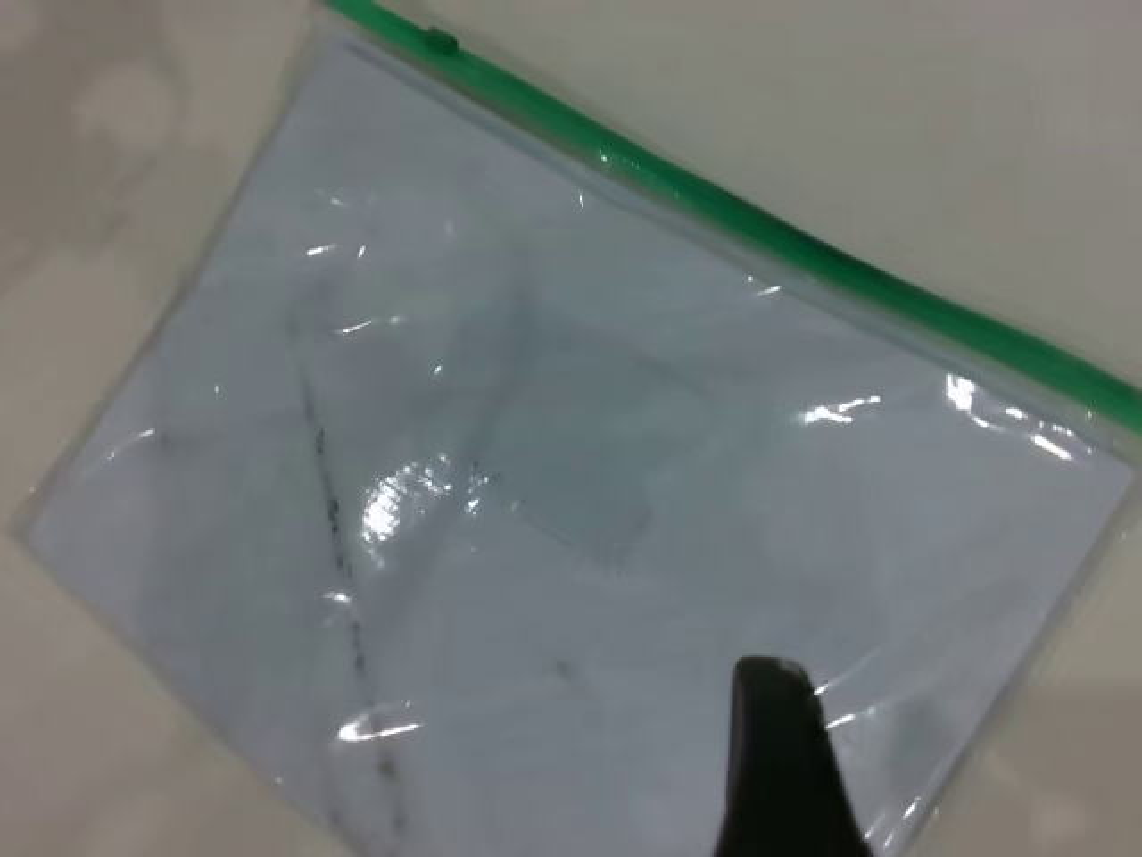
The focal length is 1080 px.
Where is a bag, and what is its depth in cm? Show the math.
Position in the image: (589, 502)
Edge pixels: (147, 340), (979, 735)
Span in the image = √((979 - 147)² + (735 - 340)²) = 921 px
True span ≈ 31.0 cm
Depth = focal length × true span / span in the image = 1080 × 31.0 / 921 = 36.4 cm
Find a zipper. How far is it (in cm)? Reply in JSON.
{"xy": [750, 222], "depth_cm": 34.6}
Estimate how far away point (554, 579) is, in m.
0.336
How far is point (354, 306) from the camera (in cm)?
38.2
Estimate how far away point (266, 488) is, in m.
0.375
